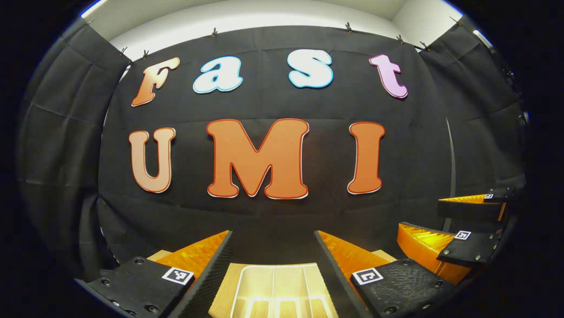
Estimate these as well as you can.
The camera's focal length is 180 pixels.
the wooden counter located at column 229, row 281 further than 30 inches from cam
no
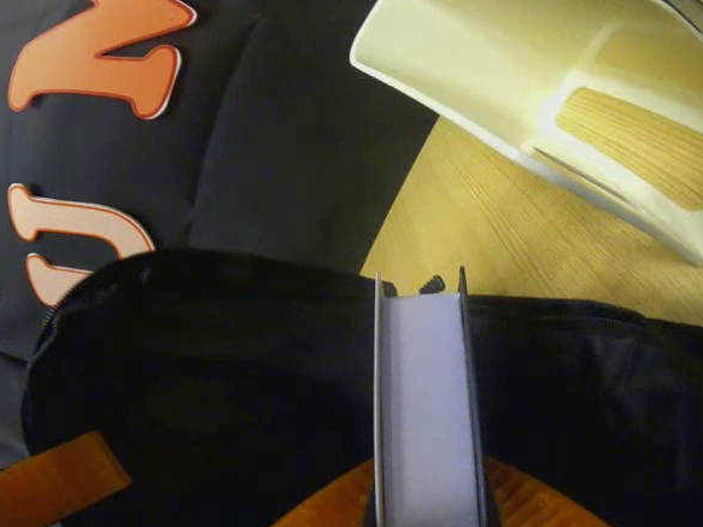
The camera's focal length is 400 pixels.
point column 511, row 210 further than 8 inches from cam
yes
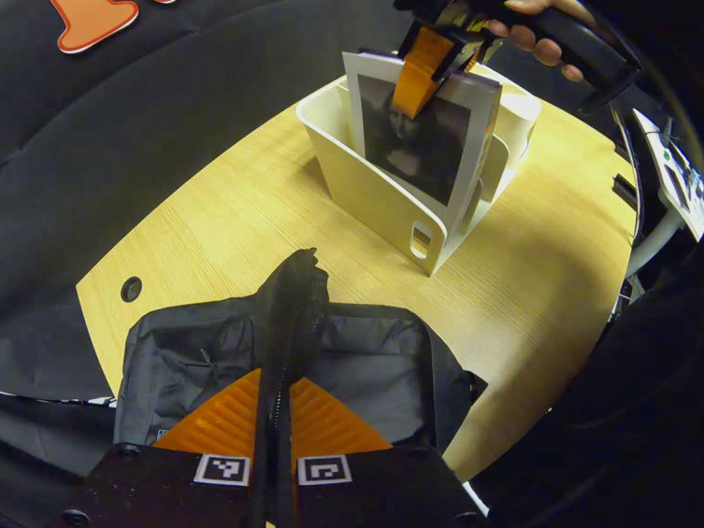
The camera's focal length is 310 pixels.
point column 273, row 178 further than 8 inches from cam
yes
